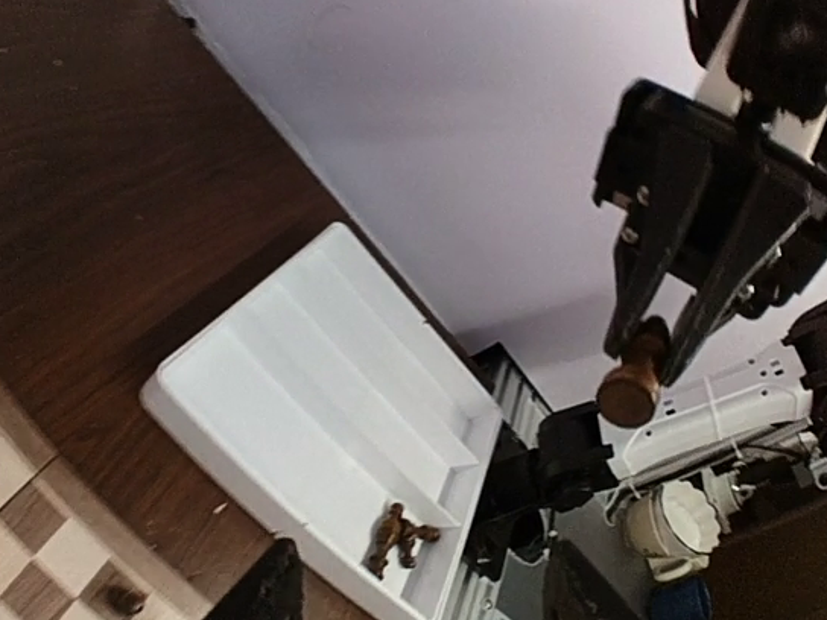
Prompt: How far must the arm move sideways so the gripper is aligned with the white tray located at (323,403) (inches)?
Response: 3.2 in to the left.

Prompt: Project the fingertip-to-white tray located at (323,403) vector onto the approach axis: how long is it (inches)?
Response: 10.5 in.

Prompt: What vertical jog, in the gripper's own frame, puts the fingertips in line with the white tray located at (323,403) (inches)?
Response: 6.0 in down.

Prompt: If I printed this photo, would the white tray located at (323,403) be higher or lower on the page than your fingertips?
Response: Higher.

